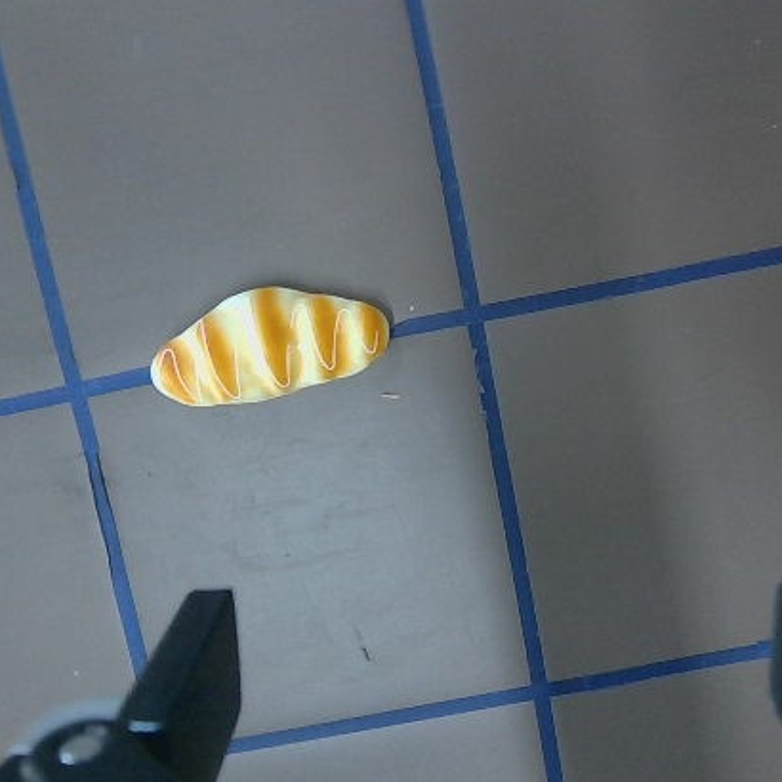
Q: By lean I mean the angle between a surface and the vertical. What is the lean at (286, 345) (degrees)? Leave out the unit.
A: 83
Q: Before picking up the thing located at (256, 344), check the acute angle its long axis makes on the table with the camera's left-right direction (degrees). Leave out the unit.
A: 16
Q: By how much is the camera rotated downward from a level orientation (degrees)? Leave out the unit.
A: 82
